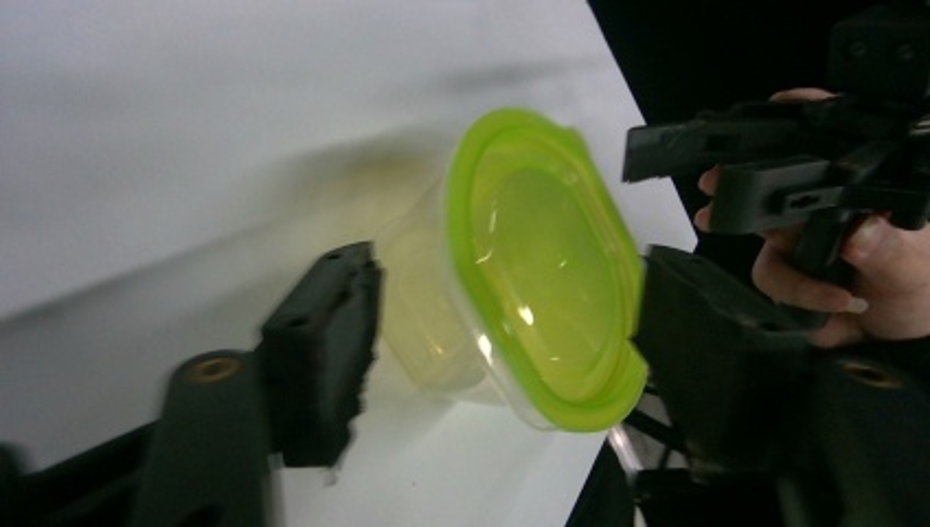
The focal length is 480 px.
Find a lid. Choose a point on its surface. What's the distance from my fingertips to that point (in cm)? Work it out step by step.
Where the fingertips would meet: at (505, 295), depth ~ 11.4 cm
Lid: at (547, 262), depth ~ 15.2 cm
Ahead = object depth - fingertip depth = 15.2 - 11.4 = 3.8 cm
Right of the fingertips ~ 1.7 cm
Down from the fingertips ~ -0.8 cm
Distance = sqrt(ahead**2 + right**2 + down**2) = sqrt(3.8**2 + 1.7**2 + (-0.8)**2) = 4.2 cm
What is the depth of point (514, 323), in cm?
13.2
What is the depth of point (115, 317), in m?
0.115
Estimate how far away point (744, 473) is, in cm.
7.8
